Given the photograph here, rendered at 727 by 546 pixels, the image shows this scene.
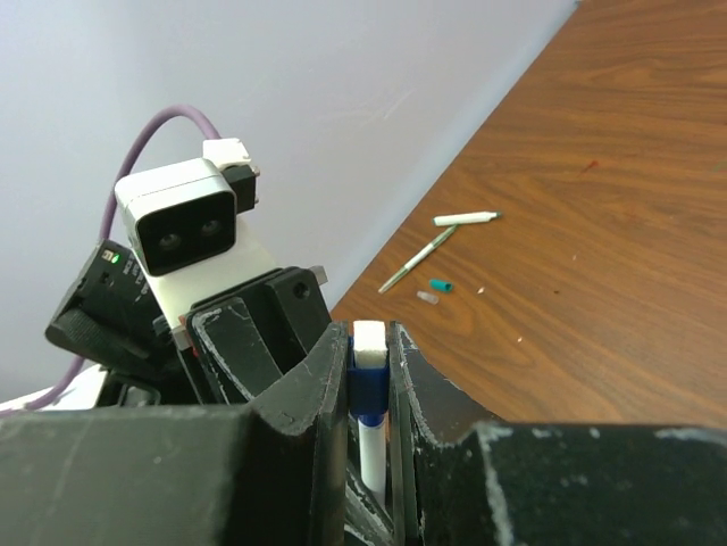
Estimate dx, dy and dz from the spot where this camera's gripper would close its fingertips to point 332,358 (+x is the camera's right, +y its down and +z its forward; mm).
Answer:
(-8, 1, -41)

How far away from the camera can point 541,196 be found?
1.771 feet

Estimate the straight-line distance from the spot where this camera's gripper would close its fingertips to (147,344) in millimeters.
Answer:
161

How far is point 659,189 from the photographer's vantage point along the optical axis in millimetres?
438

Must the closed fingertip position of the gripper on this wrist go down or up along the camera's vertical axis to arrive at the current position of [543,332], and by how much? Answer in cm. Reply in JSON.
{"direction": "down", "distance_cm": 3.4}

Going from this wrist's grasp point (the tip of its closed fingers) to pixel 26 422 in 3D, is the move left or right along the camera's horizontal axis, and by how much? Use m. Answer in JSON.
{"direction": "left", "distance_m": 0.025}

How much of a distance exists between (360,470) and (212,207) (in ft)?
0.39

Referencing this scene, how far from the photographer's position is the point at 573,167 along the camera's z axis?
52.9cm

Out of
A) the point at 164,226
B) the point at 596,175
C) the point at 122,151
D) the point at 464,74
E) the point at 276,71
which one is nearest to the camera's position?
the point at 164,226

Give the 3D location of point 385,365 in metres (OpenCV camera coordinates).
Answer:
(0.004, 0.023, 0.121)

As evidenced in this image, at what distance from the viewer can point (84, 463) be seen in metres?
0.03

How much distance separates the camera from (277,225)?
0.66 meters

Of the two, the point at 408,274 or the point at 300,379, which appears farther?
the point at 408,274

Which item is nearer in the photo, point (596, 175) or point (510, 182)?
point (596, 175)

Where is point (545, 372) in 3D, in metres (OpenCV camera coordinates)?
(0.163, 0.087, 0.418)

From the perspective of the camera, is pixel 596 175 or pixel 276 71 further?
pixel 276 71

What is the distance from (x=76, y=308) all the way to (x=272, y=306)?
11.0 centimetres

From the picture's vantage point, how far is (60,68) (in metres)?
0.49

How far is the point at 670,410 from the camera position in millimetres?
335

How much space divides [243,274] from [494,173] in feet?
1.61

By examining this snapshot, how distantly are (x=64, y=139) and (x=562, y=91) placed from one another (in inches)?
25.14

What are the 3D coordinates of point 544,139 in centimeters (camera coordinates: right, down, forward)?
(22.8, -18.6, 59.0)

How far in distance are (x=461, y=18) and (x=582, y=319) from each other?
49.0cm

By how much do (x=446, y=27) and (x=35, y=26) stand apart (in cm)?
51.2

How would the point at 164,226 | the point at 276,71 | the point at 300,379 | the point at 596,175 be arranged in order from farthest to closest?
the point at 276,71, the point at 596,175, the point at 164,226, the point at 300,379

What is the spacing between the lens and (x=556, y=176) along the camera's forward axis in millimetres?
540

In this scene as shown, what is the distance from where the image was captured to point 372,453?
5.99 inches
